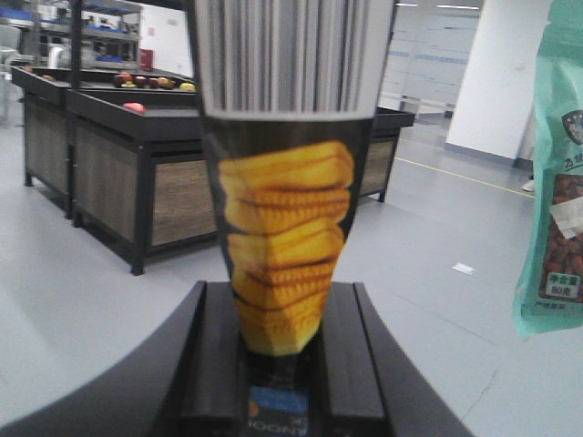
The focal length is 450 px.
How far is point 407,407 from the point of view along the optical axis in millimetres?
71

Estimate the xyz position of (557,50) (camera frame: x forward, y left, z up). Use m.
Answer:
(0.265, -0.162, 0.090)

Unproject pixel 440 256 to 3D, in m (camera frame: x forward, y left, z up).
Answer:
(2.754, -0.970, -0.326)

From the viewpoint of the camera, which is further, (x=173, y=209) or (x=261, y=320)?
(x=173, y=209)

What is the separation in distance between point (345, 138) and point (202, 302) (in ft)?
0.163

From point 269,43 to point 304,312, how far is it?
0.159 feet

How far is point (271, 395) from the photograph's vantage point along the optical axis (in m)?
0.093

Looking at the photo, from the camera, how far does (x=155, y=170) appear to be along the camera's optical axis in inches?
76.42

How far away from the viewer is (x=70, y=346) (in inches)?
61.87

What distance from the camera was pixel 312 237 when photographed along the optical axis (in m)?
0.079

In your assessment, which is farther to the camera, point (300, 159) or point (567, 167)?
point (567, 167)

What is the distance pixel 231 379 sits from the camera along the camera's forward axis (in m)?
0.083

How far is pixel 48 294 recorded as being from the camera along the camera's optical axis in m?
1.830

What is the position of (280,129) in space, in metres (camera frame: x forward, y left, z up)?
(0.071, 0.000, 0.012)

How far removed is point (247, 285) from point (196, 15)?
0.154 ft

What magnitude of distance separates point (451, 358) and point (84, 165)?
186.4cm

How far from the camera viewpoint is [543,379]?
5.713ft

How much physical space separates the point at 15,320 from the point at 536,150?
1825mm

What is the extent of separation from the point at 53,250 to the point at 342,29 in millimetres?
2361

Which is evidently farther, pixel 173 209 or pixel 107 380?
pixel 173 209

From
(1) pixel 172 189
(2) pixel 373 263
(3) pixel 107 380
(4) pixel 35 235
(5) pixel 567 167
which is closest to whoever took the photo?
(3) pixel 107 380

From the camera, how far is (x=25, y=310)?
1712 millimetres

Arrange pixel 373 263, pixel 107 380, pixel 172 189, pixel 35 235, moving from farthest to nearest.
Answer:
pixel 373 263, pixel 35 235, pixel 172 189, pixel 107 380
